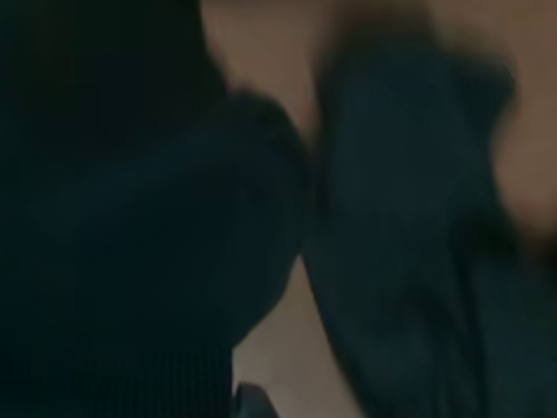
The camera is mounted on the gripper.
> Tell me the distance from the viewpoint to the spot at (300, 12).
0.460 metres
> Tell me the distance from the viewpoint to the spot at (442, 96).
0.427 metres
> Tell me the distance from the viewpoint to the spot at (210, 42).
0.456 metres
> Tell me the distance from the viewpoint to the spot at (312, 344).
0.438 metres
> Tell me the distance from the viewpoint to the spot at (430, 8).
0.457 metres
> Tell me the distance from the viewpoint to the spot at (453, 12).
0.456 metres
